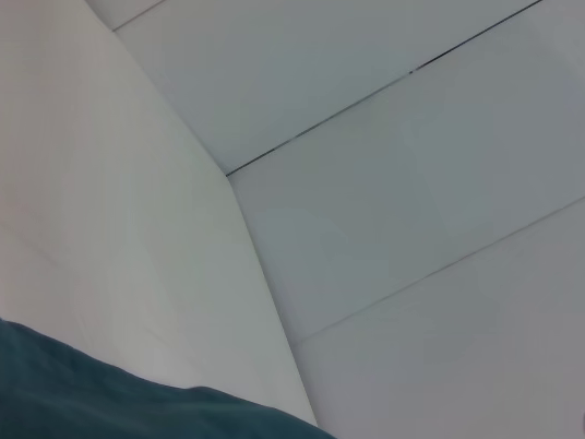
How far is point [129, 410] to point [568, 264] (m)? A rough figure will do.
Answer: 0.72 m
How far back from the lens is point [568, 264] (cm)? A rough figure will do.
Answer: 95 cm
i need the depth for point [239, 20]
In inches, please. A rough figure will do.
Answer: 40 in
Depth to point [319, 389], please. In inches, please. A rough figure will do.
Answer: 39 in
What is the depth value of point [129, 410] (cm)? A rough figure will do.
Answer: 42 cm
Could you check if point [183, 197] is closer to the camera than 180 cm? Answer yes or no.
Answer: Yes
